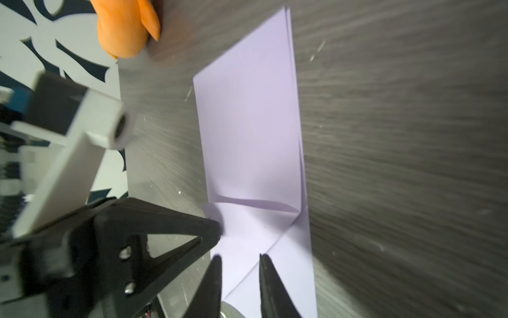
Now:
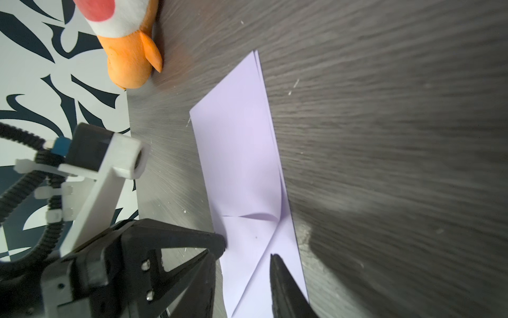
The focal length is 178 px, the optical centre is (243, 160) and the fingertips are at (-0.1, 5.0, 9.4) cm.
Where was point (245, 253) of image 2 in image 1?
[247, 243]
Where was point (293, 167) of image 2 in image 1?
[308, 142]
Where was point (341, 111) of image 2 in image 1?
[374, 77]
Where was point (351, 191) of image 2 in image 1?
[378, 168]
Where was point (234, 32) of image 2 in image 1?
out of view
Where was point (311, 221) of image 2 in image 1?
[326, 202]
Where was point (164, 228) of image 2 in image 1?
[150, 210]
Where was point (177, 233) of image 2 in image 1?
[165, 217]
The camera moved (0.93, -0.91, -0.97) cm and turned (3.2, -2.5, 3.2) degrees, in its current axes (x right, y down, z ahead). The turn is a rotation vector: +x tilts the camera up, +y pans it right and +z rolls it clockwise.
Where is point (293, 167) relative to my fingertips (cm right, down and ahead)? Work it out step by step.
In image 1: (308, 142)
Lens distortion: small
Corrected for the turn = (308, 142) rotated by (-3.2, 2.5, -3.2) degrees = (316, 148)
Shift in x = 316 - 293 = 23 px
Pixels from centre = 316 - 243 = 73 px
Depth = (focal length * move right - pixels from centre * move ahead) / shift = (178 * 0.93 - 73 * (-0.97)) / 23 = (165.54 - (-70.81)) / 23 = 236.35 / 23 = 10.3 cm
Right of the camera = (x - centre x) * depth / focal length = (293 - 243) * 10.3 / 178 = 2.9 cm
Down from the camera = (y - centre y) * depth / focal length = (167 - 160) * 10.3 / 178 = 0.4 cm
From the fingertips = (right, down, depth) - fingertips = (2.9, 0.4, 10.3) - (-0.1, 5.0, 9.4) = (3.0, -4.6, 0.9) cm
Between the fingers? no
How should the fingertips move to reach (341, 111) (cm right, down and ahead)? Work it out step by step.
In image 1: (374, 77)
Lens distortion: small
Corrected for the turn = (374, 77) rotated by (-3.2, 2.5, -3.2) degrees = (378, 79)
Shift in x = 378 - 341 = 37 px
Pixels from centre = 378 - 243 = 135 px
Depth = (focal length * move right - pixels from centre * move ahead) / shift = (178 * 0.93 - 135 * (-0.97)) / 37 = (165.54 - (-130.95)) / 37 = 296.49 / 37 = 8.0 cm
Right of the camera = (x - centre x) * depth / focal length = (341 - 243) * 8.0 / 178 = 4.4 cm
Down from the camera = (y - centre y) * depth / focal length = (111 - 160) * 8.0 / 178 = -2.2 cm
From the fingertips = (right, down, depth) - fingertips = (4.4, -2.2, 8.0) - (-0.1, 5.0, 9.4) = (4.5, -7.2, -1.4) cm
Between the fingers? no
